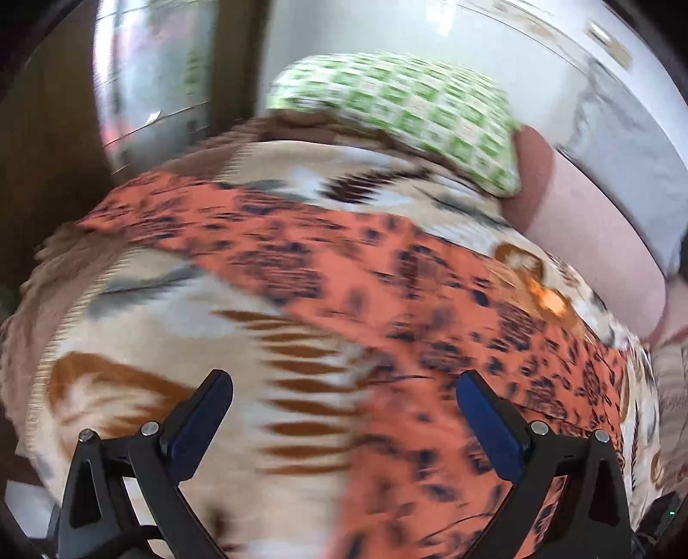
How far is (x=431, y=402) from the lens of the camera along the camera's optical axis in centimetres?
16.0

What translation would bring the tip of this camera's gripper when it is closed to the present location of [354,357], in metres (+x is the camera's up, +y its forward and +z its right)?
(-0.010, 0.055, 0.008)

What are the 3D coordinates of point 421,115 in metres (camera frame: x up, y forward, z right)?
(0.298, 0.348, 0.130)

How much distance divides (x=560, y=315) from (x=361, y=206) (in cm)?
31.0

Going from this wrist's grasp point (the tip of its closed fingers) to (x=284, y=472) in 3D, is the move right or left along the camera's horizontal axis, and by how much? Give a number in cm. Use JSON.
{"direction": "left", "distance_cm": 3.3}

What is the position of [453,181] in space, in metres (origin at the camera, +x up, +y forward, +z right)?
(0.188, 0.380, 0.182)

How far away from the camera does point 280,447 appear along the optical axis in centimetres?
13.4

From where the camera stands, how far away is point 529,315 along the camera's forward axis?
0.25 metres

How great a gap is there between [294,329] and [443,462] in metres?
0.14

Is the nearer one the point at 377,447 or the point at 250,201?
the point at 377,447

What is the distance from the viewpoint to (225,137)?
29.1 centimetres

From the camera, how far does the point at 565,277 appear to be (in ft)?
1.19

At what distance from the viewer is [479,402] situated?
0.08m

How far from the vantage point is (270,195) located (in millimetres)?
277

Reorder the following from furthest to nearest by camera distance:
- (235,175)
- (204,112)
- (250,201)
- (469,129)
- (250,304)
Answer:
(204,112)
(469,129)
(235,175)
(250,201)
(250,304)

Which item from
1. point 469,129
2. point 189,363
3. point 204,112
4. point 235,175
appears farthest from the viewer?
point 204,112

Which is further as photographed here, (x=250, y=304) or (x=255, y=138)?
(x=255, y=138)

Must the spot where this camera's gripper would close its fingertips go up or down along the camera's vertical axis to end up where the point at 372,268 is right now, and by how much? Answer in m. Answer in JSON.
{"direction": "up", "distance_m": 0.059}

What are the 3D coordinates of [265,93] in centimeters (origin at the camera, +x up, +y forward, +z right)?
(75.6, 74.2, -28.6)

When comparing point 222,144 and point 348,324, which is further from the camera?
point 222,144

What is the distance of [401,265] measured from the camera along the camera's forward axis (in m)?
0.24

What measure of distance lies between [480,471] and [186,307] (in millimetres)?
246

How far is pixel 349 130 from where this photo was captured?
35.2 centimetres

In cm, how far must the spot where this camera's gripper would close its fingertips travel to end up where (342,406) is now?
4.6

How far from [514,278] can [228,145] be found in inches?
16.43

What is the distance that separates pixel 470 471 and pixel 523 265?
319 millimetres

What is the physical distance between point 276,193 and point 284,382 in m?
0.22
